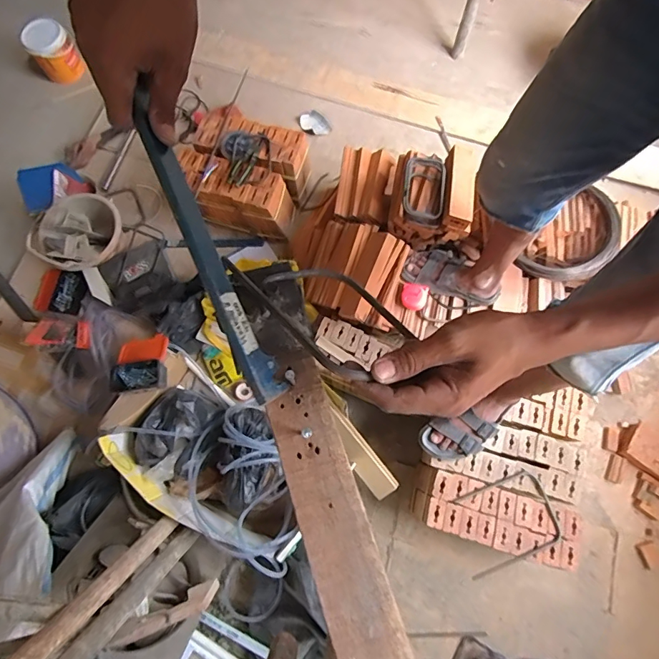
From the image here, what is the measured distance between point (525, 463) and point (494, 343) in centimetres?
88.9

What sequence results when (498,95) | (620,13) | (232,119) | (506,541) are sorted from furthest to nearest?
(498,95) → (232,119) → (506,541) → (620,13)

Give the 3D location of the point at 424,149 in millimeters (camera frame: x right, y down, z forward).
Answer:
(343, -656, 1581)

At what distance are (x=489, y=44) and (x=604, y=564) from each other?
5.926ft

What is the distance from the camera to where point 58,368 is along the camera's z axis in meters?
1.365

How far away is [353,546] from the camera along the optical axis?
375 millimetres

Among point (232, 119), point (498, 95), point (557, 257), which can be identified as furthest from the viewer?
point (498, 95)

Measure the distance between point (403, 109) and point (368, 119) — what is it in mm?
140

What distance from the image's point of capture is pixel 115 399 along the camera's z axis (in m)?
1.228

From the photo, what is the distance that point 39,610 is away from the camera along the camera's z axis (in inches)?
28.27

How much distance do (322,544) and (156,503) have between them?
2.770 feet

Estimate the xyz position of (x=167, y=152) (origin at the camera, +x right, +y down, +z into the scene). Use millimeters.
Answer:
(-133, -146, 351)

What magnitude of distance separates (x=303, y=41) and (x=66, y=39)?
35.53 inches

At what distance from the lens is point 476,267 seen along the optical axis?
108.8 cm

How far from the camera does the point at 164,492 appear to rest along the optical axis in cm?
109.8

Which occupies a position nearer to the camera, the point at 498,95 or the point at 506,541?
the point at 506,541

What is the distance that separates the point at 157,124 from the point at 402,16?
5.970 ft

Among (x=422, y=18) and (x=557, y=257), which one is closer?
(x=557, y=257)

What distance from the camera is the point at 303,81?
1632mm

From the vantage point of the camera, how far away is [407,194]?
113.3 cm

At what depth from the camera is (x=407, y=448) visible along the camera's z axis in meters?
1.279

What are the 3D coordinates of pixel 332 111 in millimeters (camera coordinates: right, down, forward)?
(8, -806, 1590)
